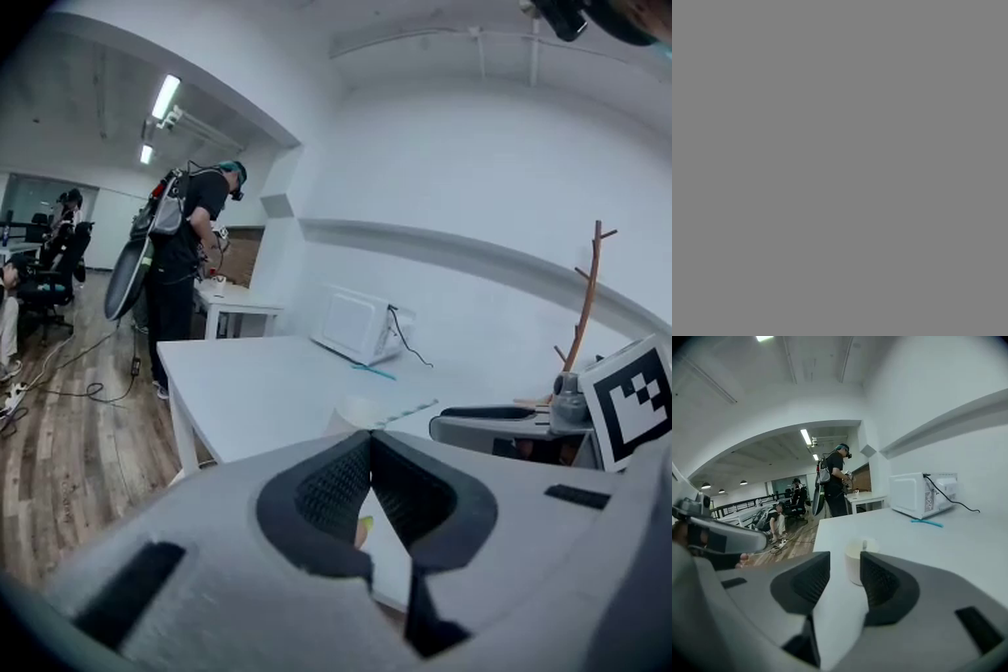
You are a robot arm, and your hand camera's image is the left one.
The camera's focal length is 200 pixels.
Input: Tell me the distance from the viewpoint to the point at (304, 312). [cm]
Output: Around 166.1 centimeters.
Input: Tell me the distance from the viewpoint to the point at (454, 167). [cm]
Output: Around 83.2 centimeters.
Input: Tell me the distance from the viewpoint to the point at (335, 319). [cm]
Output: Around 74.8 centimeters.
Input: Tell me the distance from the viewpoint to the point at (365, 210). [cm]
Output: Around 117.7 centimeters.
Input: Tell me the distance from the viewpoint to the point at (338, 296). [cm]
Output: Around 74.0 centimeters.
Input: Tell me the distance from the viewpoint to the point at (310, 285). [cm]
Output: Around 163.5 centimeters.
